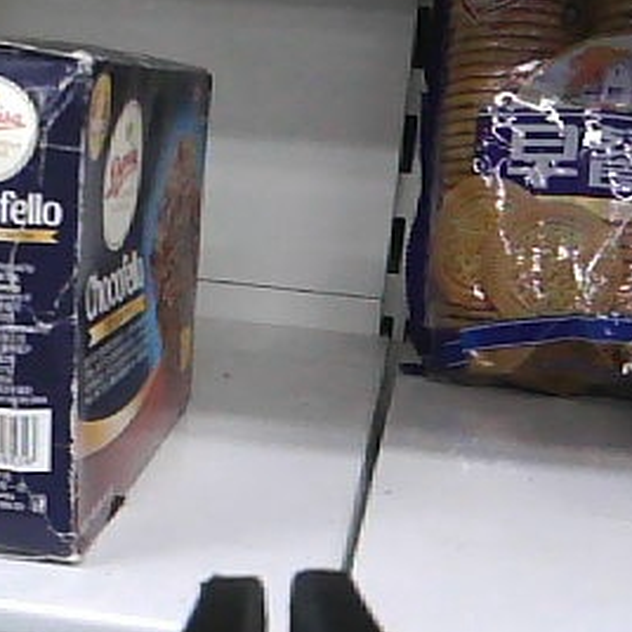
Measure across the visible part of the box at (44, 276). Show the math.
Real size: about 11.8 cm
Endpoints: (27, 555), (59, 46)
Apparent size = sqrt((59 - 27)^2 + (555 - 46)^2) = 510 px
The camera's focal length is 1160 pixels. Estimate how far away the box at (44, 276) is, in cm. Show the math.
Depth = focal length * real size / apparent size = 1160 * 11.8 / 510 = 26.8 cm
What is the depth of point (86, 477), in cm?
28.5
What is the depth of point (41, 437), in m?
0.272
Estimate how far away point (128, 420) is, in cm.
32.6
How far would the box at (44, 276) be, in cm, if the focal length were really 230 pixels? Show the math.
Depth = focal length * real size / apparent size = 230 * 11.8 / 510 = 5.3 cm
